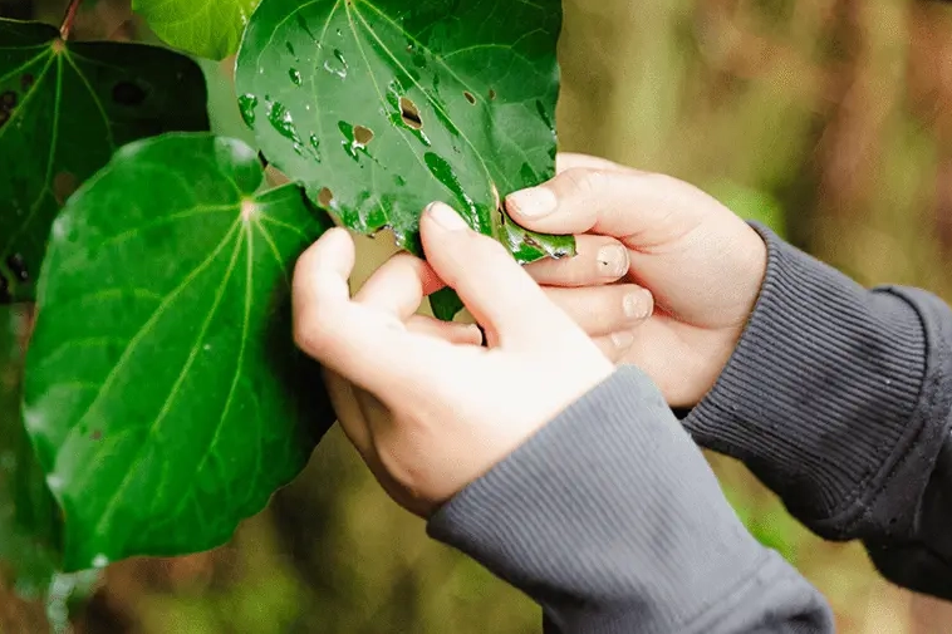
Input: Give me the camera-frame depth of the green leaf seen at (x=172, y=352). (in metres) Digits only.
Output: 0.408
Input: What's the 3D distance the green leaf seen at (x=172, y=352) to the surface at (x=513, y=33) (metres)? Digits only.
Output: 0.177
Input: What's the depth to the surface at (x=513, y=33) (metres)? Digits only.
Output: 0.455
